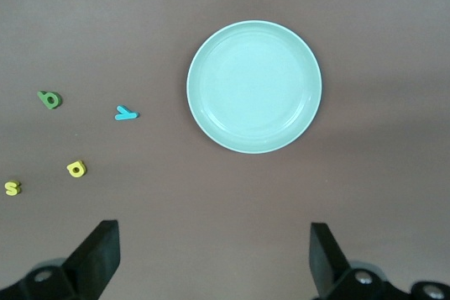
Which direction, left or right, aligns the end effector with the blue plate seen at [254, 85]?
right

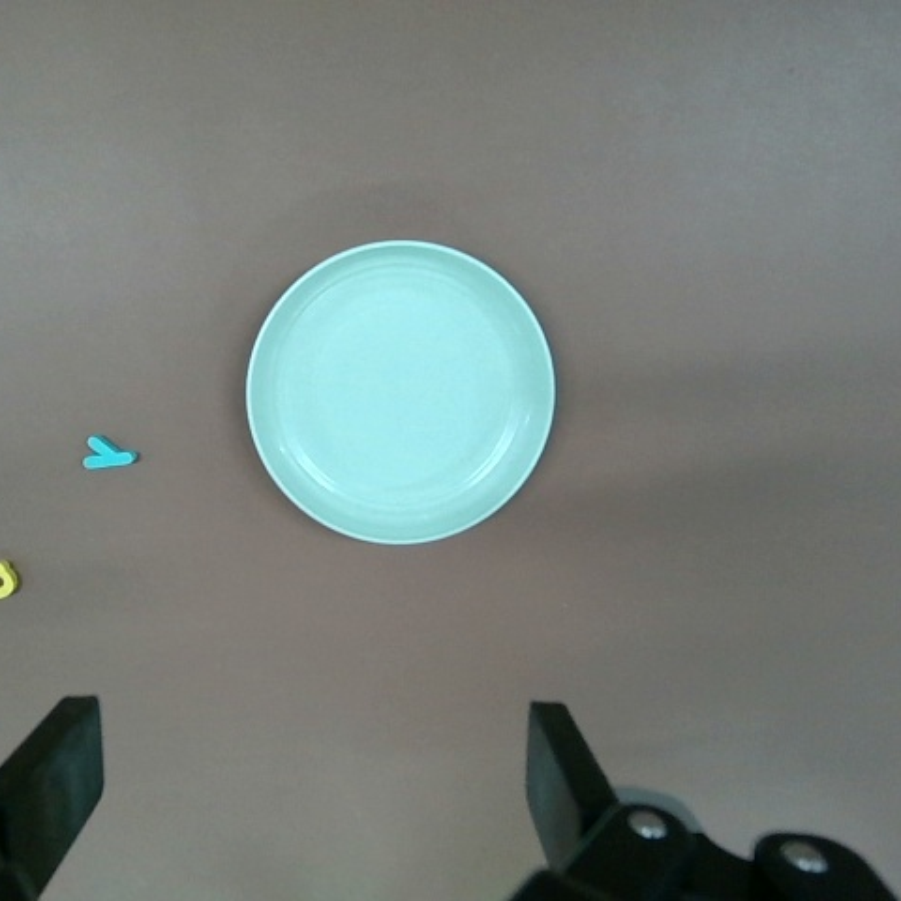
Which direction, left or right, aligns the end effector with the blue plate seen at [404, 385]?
right

